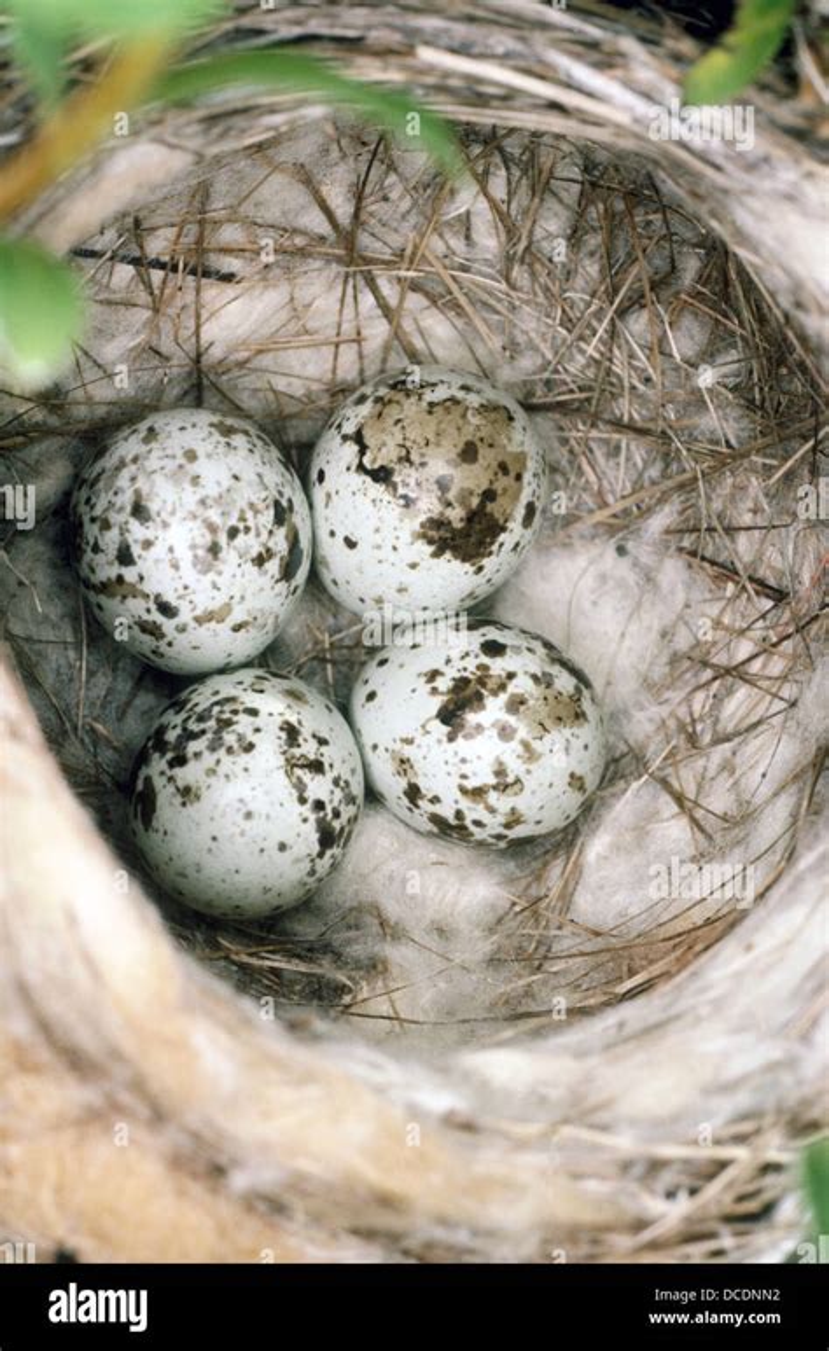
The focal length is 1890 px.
Prompt: In this image, which is closer: the green leaf at (319, 88) or the egg at (191, 539)? Answer in a sentence.
Response: Comparing the green leaf at (319, 88) and the egg at (191, 539), the smaller distance from the camera belongs to the green leaf.

Prompt: Ignore everything else; how wide is the egg at (191, 539)? [cm] Tell me briefly.
Response: The estimated width of the egg at (191, 539) is 1.5 cm.

Prompt: distance between the green leaf at (319, 88) and the egg at (191, 539)? [cm] Answer in a sentence.
Response: Measured in 3D, the distance from the green leaf at (319, 88) to the egg at (191, 539) is 4.1 cm.

